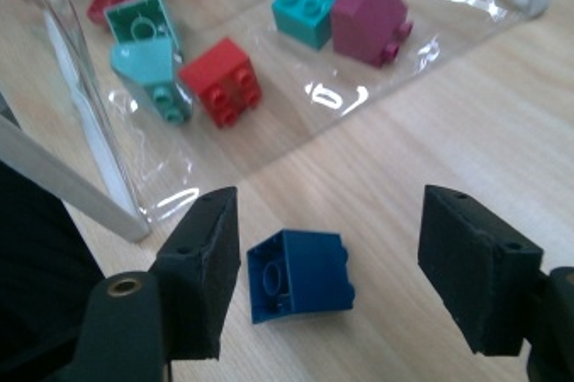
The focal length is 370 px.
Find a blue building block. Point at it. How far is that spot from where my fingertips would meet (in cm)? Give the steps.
Where the fingertips would meet: at (327, 208), depth ≈ 11.2 cm
Blue building block: at (299, 284), depth ≈ 13.5 cm
Ahead = object depth - fingertip depth = 13.5 - 11.2 = 2.3 cm
Right of the fingertips ≈ -0.8 cm
Down from the fingertips ≈ 2.9 cm
Straight-line distance = √(ahead² + right² + down²) = √(2.3² + (-0.8)² + 2.9²) = 3.8 cm
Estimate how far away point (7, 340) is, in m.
0.248
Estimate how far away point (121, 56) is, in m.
0.185
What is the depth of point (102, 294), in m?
0.063
